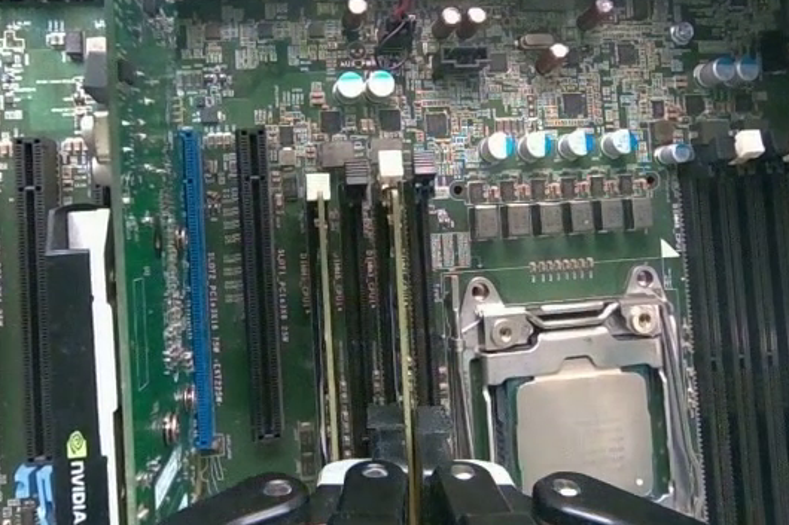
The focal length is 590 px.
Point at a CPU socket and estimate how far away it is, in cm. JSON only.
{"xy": [584, 399], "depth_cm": 18.1}
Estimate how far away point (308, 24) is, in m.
0.183
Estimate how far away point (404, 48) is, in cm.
18.3
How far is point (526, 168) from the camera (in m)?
0.190
